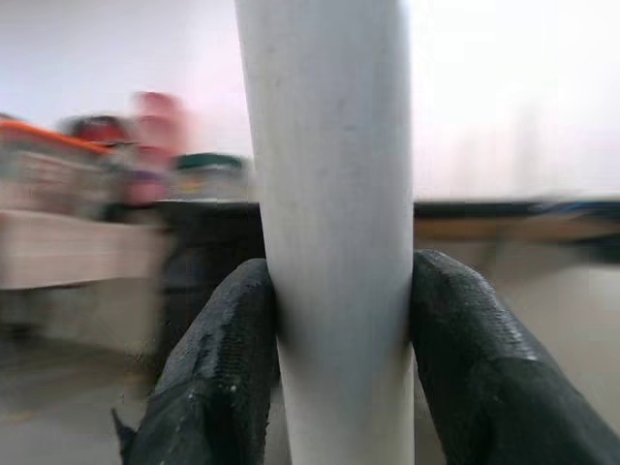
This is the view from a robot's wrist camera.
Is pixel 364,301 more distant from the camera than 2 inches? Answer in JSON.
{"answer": true}

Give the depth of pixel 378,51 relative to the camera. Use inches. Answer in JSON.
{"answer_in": 2.8}

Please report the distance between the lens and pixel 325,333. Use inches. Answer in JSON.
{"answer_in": 3.3}

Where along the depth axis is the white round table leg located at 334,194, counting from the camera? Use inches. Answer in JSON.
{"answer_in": 3.0}

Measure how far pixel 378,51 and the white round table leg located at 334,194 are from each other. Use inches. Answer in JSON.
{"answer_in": 1.1}

